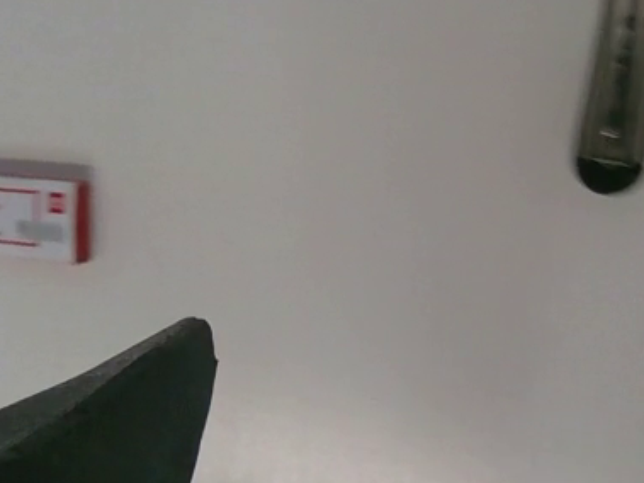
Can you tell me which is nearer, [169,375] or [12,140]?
[169,375]

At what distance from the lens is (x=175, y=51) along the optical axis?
34.4 centimetres

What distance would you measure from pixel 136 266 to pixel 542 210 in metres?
0.193

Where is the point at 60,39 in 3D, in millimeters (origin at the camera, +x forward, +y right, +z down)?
(366, -121, -95)

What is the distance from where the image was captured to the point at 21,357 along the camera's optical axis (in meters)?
0.396

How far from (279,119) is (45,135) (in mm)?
123

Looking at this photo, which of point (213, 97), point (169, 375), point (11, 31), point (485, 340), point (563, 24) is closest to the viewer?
point (169, 375)

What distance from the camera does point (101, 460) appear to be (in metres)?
0.104

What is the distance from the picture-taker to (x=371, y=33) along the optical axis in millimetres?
308

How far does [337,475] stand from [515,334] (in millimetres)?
107

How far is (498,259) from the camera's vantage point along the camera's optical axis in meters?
0.298

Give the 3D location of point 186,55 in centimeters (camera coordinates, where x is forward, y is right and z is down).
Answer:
(34.2, -5.9, -8.3)

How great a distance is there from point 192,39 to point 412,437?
0.664 feet

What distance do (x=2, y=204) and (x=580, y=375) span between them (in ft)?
0.950

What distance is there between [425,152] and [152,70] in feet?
0.439

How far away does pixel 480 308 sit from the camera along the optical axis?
0.303m

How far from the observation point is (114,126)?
36.0cm

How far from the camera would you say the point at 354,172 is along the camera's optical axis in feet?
1.042

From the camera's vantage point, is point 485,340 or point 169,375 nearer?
point 169,375

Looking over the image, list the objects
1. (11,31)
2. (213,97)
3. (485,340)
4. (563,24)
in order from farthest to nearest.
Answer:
(11,31) > (213,97) > (485,340) > (563,24)

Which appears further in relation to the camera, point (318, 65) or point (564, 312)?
point (318, 65)

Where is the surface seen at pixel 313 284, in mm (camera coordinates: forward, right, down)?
(330, -3, 19)

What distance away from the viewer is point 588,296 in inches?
11.22
